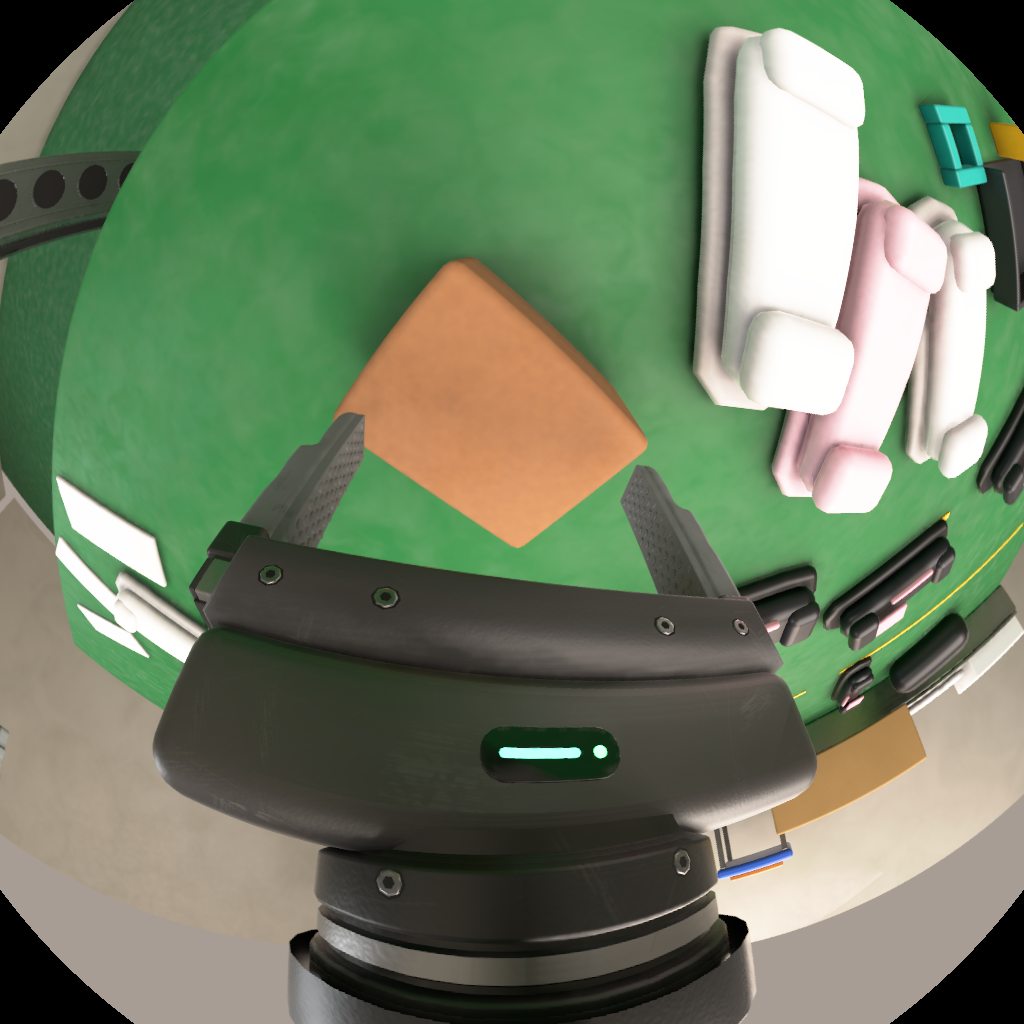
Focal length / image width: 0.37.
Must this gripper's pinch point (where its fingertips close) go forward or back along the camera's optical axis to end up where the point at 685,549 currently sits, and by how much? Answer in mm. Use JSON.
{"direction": "back", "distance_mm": 39}

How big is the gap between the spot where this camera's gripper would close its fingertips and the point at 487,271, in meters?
0.11

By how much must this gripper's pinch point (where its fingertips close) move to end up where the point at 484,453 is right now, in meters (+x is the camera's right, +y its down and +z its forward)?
(-0.009, -0.007, 0.032)

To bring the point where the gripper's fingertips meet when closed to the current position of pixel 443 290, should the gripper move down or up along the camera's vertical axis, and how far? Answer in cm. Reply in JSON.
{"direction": "up", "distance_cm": 6.7}

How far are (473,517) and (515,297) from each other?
119mm

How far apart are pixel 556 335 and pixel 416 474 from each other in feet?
0.33

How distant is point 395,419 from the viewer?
0.17 m

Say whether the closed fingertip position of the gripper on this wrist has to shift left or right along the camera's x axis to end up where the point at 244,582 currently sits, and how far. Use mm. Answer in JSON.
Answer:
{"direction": "left", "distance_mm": 40}

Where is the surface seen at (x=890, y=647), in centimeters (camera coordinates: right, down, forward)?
(101.5, 36.3, 62.1)

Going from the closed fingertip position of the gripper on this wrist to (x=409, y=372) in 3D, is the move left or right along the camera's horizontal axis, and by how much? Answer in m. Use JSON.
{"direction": "left", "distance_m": 0.040}

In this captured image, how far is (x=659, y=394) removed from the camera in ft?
0.80

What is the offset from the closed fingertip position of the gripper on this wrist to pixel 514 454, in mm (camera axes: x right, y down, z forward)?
(5, -7, 32)

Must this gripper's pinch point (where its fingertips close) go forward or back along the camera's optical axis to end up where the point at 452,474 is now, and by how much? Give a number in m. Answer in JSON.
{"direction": "forward", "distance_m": 0.039}

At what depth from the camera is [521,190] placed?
0.532ft

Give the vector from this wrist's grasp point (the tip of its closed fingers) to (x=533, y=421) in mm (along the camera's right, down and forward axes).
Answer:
(14, -20, 21)

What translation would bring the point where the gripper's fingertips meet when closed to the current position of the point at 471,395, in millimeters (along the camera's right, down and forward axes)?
(-14, -30, 12)

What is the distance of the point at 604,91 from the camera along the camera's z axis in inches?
4.60

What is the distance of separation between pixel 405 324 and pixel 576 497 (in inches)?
4.73

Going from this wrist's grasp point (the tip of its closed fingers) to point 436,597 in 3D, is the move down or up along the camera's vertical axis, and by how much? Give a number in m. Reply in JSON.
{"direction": "down", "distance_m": 0.035}

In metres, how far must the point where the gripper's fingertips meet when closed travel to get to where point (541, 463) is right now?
0.04
